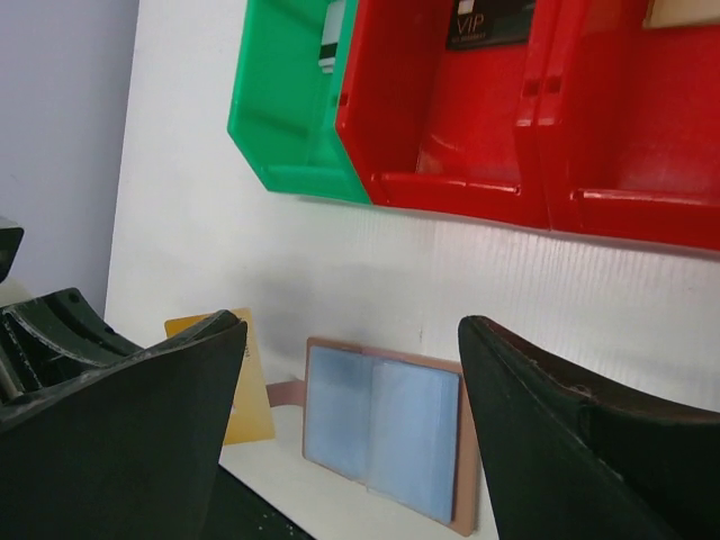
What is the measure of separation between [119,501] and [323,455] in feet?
1.001

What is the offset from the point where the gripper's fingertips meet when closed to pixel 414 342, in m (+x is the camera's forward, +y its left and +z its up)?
(0.163, -0.043, -0.035)

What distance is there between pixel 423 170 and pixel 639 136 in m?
0.130

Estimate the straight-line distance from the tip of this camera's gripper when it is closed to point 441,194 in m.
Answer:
0.137

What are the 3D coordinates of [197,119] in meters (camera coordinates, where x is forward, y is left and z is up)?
(0.537, 0.195, 0.179)

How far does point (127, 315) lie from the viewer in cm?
62.9

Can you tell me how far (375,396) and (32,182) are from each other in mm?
644

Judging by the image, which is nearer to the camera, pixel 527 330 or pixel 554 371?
pixel 554 371

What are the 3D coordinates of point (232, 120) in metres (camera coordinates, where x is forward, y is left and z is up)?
(0.340, 0.096, 0.112)

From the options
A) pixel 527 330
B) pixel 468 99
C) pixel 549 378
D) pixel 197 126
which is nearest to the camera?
pixel 549 378

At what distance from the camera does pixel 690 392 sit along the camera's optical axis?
0.685 feet

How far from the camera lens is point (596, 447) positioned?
64 millimetres

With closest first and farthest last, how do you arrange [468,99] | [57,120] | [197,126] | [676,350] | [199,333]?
1. [199,333]
2. [676,350]
3. [468,99]
4. [197,126]
5. [57,120]

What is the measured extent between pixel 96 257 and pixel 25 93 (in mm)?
260

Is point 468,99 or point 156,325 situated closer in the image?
point 468,99

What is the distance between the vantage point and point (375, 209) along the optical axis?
344mm

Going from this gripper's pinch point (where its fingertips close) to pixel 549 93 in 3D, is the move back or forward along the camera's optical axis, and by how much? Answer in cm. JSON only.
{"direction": "forward", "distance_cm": 3.5}

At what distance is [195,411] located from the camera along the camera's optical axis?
10.5 cm

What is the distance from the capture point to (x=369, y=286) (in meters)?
0.342

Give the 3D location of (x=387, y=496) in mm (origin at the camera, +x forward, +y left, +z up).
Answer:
(313, -22, -164)

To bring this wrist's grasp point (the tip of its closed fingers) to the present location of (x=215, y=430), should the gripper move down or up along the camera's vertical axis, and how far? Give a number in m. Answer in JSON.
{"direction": "down", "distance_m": 0.026}

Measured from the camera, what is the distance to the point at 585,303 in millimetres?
241

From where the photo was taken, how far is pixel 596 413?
6.6 centimetres

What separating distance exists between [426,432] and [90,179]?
689mm

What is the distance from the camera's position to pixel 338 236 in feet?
1.205

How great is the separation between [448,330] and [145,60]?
627 millimetres
